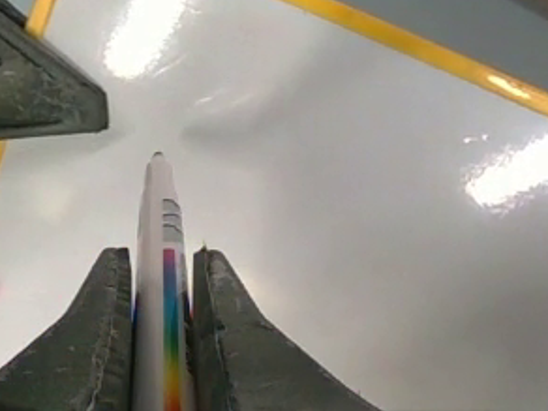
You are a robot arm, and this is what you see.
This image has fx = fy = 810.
> Find out if point <310, 316> is farther than 6.5 inches from the camera
(Y/N)
Y
> Do you think the white marker at <166, 288> or point <179, 74> is closer to the camera? Tell me briefly.
The white marker at <166, 288> is nearer the lens.
> Is point <498, 284> farther from the camera than point <291, 350>, or is it the other way around? Tell me briefly.
point <498, 284>
> Give an estimate of the distance between the white marker at <166, 288> and point <299, 169>. Tell me briefly.
My estimate is 5.3 inches.
> Depth reading at point <66, 27>? Tell me briefly.
Looks like 9.6 inches.
> Please report the distance between the lens and point <432, 162>. Tell me briefly.
About 9.9 inches.
